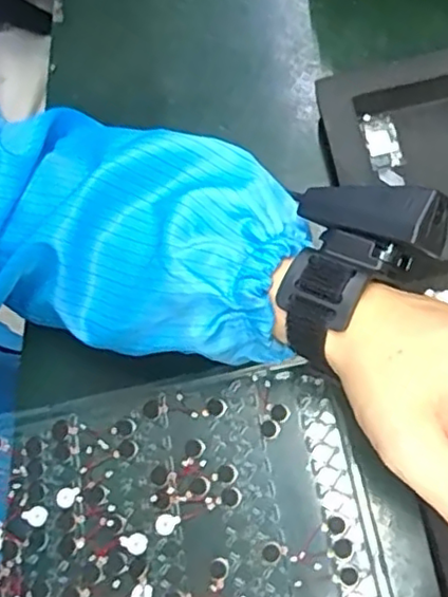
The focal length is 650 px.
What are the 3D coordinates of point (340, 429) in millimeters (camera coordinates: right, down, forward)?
(62, 67, 336)

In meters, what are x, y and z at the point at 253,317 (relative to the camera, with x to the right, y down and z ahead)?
(0.014, 0.008, 0.295)

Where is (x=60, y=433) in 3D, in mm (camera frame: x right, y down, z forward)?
(-87, 72, 365)

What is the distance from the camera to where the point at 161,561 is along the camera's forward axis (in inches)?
13.00

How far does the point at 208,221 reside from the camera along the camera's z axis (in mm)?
308

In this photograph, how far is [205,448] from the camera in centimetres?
34.8

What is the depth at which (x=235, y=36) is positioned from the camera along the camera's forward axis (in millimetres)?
450

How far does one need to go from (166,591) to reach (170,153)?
214 mm

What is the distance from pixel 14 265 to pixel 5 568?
0.153 m

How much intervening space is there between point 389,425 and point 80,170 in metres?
0.208

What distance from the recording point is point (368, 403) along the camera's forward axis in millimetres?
255

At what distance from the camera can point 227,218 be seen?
0.308 metres

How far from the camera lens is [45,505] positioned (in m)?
0.352

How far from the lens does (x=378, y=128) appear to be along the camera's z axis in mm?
389

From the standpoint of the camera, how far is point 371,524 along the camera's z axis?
319 millimetres
